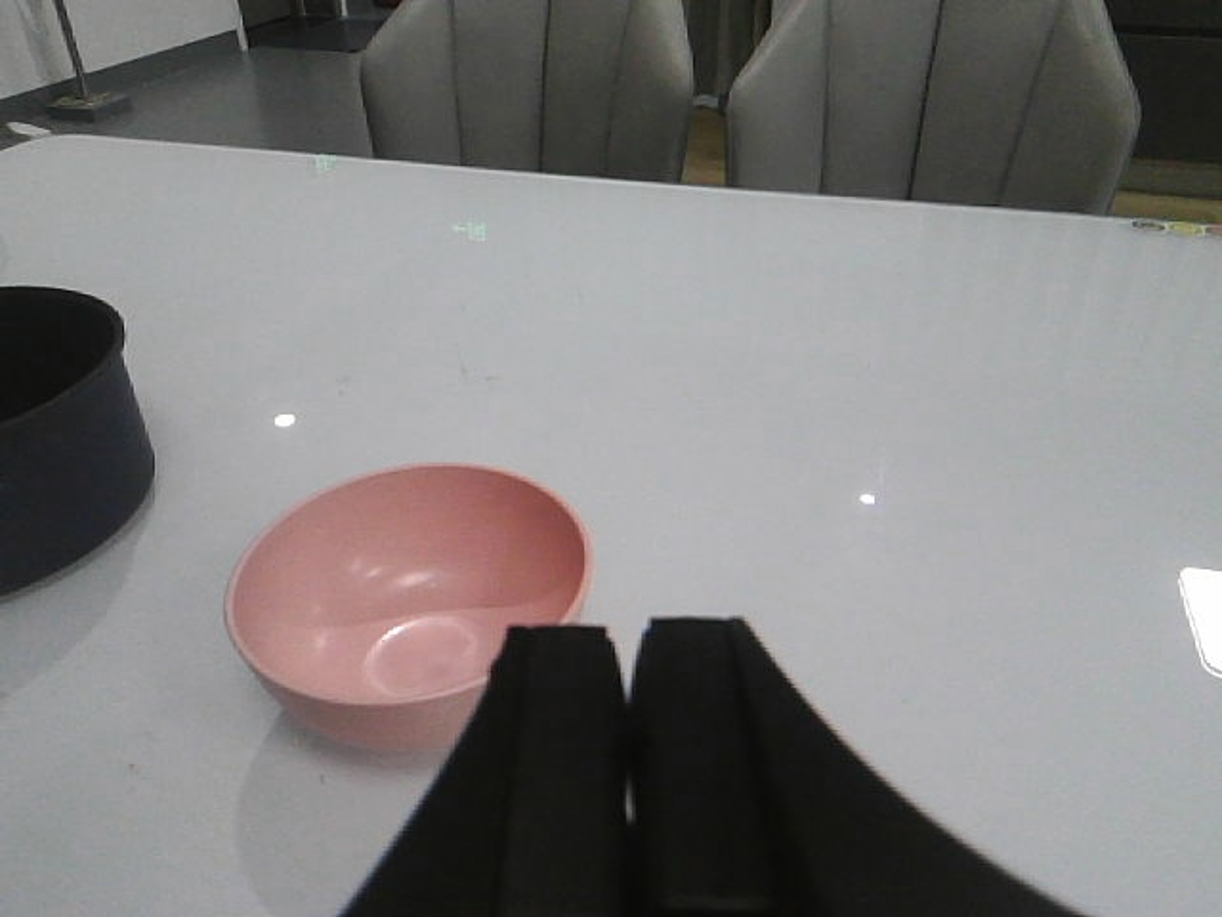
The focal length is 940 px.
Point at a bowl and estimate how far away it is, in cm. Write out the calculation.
Pixel: (371, 606)
Edge pixels: (285, 707), (519, 476)
Size in the image = √((519 - 285)² + (707 - 476)²) = 329 px
Real size ≈ 13.4 cm
Depth = focal length · real size / size in the image = 940 · 13.4 / 329 = 38.3 cm
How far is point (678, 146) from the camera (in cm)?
124.5
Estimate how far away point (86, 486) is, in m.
0.43
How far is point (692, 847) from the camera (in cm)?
8.1
